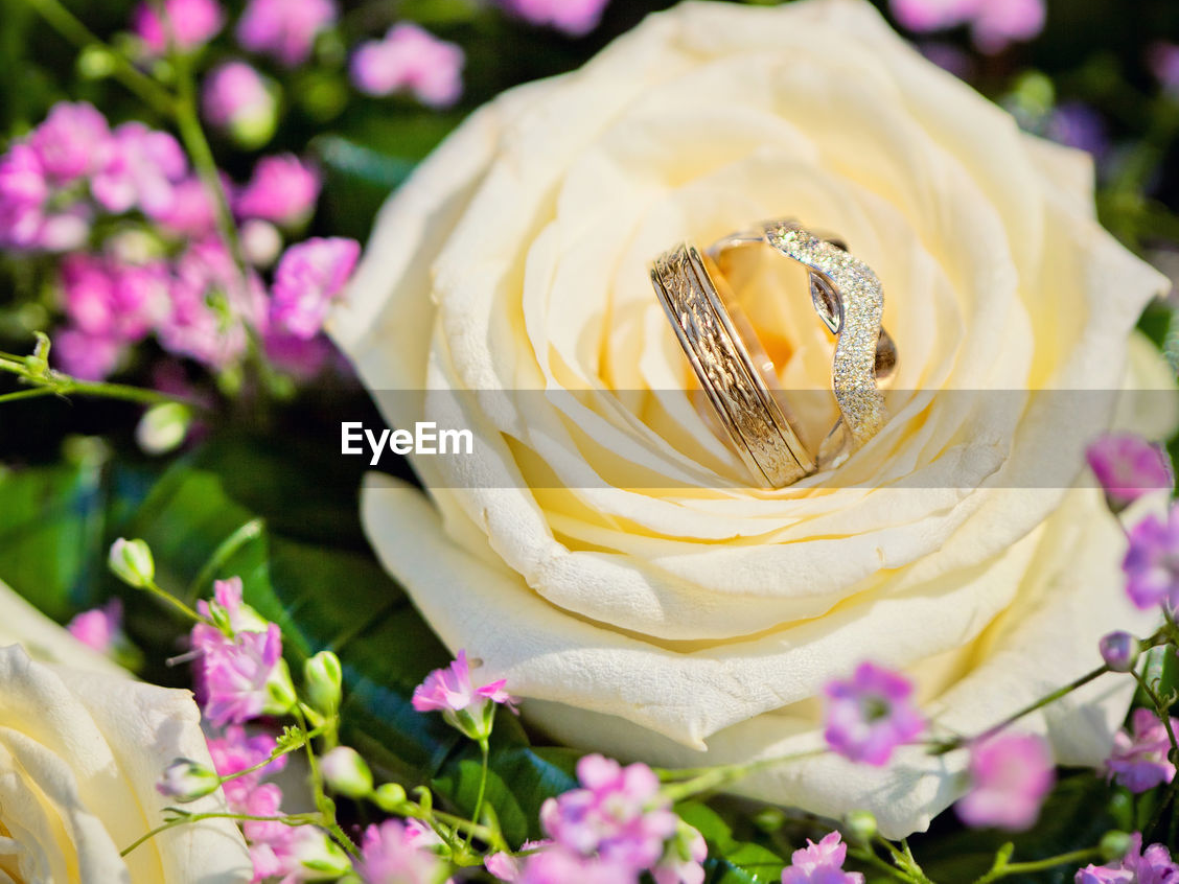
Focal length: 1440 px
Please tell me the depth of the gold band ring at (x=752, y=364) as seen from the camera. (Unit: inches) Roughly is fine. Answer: 4 in
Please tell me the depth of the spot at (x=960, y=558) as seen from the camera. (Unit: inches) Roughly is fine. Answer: 4 in
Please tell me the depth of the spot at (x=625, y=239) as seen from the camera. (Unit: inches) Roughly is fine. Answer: 5 in
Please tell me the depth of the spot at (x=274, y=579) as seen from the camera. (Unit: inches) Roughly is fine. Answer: 5 in
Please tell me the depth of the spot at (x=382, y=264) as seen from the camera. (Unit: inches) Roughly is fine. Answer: 5 in
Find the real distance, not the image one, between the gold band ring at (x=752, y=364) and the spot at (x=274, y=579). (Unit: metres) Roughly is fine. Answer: 0.04 m
